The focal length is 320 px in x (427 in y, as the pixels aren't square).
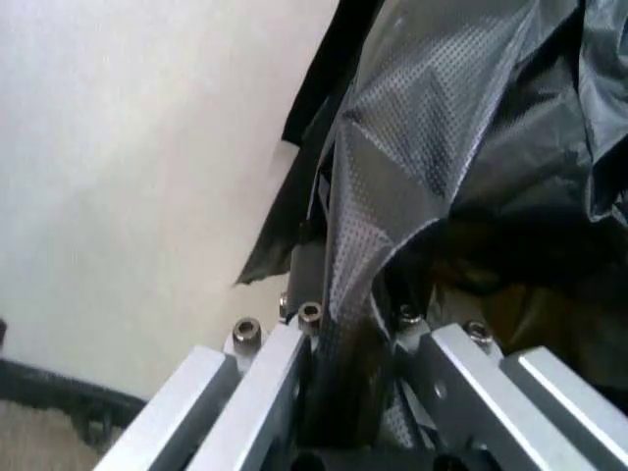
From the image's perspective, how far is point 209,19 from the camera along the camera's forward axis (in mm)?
263

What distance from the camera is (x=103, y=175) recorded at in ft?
1.02

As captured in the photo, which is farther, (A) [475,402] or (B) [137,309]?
(B) [137,309]

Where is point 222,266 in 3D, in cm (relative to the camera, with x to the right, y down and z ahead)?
(-10.6, 2.6, 36.9)

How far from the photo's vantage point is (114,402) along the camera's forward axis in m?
0.43

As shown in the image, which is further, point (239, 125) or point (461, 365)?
point (239, 125)

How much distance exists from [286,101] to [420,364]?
248 mm

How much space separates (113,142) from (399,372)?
312mm

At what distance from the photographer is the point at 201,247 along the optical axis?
35.5 centimetres

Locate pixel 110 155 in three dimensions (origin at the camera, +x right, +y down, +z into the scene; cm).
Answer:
(-19.6, -5.9, 30.3)

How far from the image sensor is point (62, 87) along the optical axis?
0.28m

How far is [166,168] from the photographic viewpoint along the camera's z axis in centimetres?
31.3

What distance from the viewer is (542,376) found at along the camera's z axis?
0.238 feet

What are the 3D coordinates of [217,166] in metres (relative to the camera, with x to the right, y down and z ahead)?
(-0.096, -0.053, 0.317)

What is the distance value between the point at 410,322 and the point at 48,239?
393mm

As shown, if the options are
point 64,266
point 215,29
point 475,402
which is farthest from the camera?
point 64,266

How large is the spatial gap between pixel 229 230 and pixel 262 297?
83mm

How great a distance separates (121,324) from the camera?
389mm

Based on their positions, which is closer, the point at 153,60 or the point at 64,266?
the point at 153,60

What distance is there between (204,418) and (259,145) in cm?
26.2

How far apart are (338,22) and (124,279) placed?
31.0 centimetres

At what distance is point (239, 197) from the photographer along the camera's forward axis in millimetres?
335

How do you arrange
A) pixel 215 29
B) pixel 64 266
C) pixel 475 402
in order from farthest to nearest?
pixel 64 266 > pixel 215 29 > pixel 475 402
